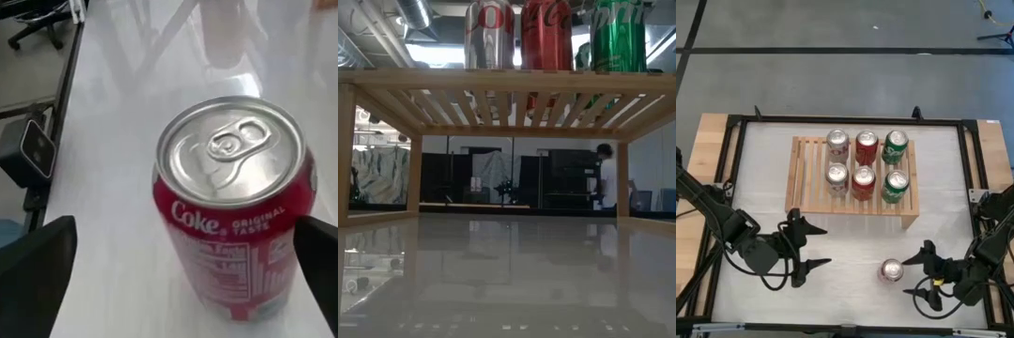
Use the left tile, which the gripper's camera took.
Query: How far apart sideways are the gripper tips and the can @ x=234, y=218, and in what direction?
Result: Right 0.014 meters.
